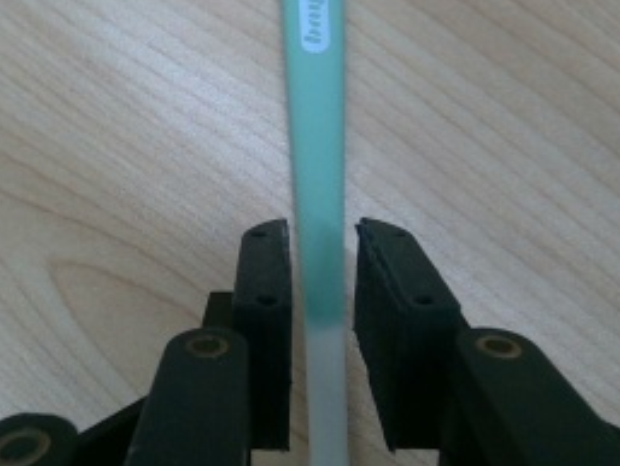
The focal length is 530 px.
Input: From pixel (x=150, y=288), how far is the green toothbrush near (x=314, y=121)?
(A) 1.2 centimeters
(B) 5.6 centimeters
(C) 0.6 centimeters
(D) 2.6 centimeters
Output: B
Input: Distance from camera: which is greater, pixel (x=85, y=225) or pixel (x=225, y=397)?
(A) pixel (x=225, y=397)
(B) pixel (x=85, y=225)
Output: B
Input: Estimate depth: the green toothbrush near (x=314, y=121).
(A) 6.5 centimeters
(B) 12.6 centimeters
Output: B
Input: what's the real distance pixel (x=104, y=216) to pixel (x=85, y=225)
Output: 0.5 centimeters
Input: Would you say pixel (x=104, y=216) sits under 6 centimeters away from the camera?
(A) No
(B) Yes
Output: A
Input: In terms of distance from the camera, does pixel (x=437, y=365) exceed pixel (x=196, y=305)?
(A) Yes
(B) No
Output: B
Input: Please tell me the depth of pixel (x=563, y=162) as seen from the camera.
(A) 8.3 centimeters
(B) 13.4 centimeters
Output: B
